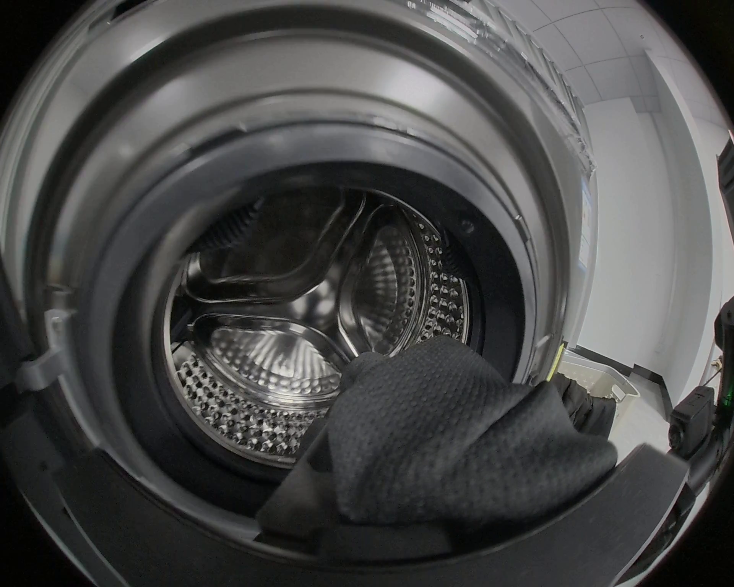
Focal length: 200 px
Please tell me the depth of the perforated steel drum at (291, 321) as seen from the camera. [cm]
35.6 centimetres
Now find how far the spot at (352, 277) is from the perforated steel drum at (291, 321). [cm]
14.2 centimetres
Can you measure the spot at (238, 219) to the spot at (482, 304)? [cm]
21.4 centimetres
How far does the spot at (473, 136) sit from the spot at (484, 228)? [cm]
5.5 centimetres
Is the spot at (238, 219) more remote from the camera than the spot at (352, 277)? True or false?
false
